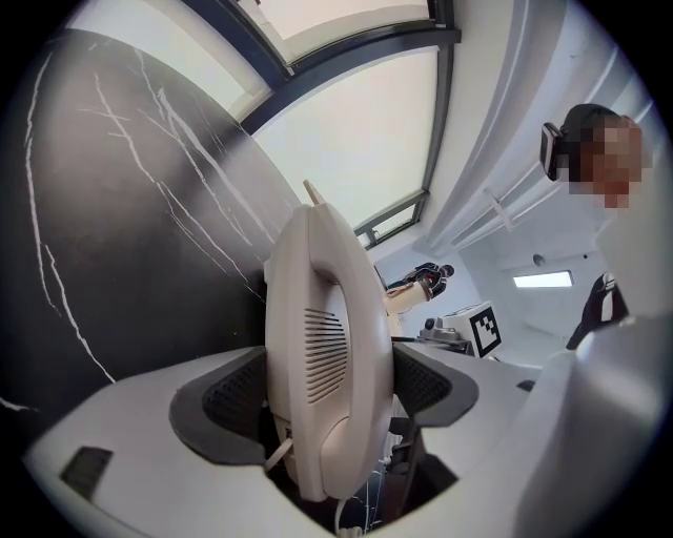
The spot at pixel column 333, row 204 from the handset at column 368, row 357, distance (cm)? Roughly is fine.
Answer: A straight line from the spot at pixel column 333, row 204 to the handset at column 368, row 357 would be 141 centimeters long.
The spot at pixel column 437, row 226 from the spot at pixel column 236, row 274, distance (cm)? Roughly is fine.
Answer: A straight line from the spot at pixel column 437, row 226 to the spot at pixel column 236, row 274 would be 292 centimeters long.
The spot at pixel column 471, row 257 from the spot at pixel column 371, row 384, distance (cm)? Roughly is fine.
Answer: A straight line from the spot at pixel column 471, row 257 to the spot at pixel column 371, row 384 would be 427 centimeters long.
